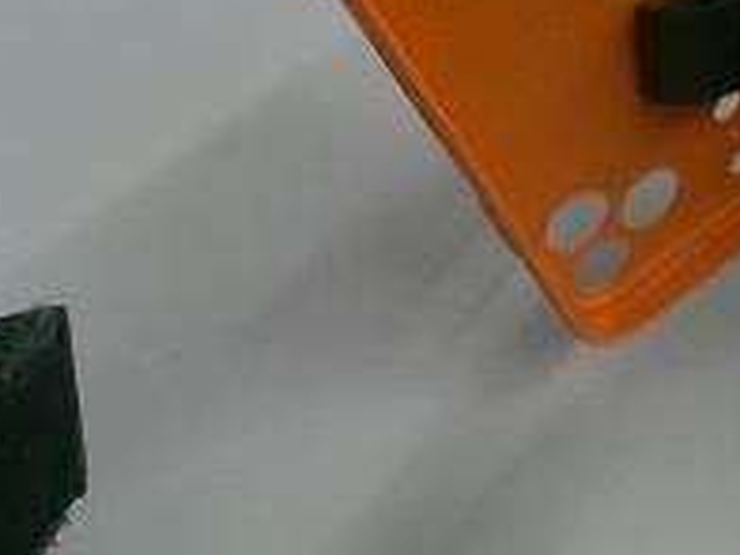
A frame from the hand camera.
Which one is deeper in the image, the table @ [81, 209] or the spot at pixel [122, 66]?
The spot at pixel [122, 66]
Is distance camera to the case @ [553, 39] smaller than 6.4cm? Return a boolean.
False
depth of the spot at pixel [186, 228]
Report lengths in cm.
About 24.7cm
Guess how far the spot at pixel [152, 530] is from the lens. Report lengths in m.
About 0.189m
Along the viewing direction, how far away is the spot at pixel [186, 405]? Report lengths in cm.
About 21.0cm
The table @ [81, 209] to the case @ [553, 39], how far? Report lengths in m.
About 0.156m
